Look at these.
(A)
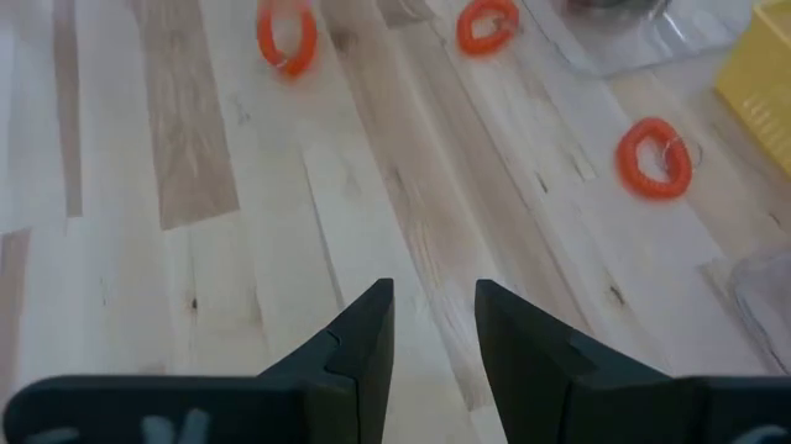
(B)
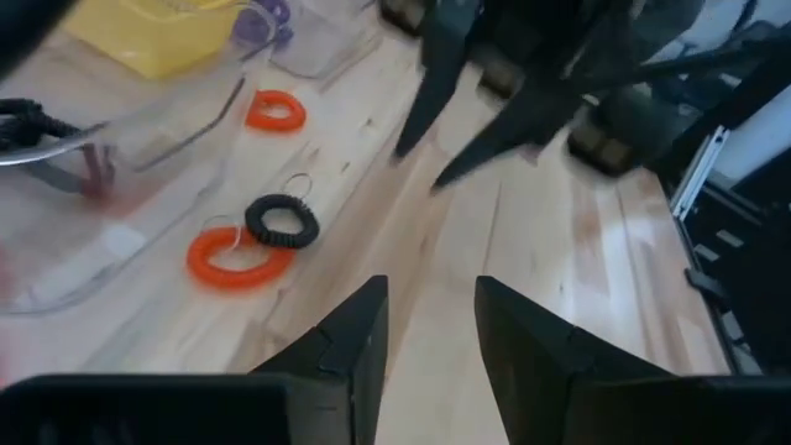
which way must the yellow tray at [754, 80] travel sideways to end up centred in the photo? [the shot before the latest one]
left

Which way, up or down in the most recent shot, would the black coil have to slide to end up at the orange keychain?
up

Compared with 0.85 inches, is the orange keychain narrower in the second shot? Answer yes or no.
no

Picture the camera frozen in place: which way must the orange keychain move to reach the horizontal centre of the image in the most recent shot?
right

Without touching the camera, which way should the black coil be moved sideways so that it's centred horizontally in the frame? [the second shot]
right

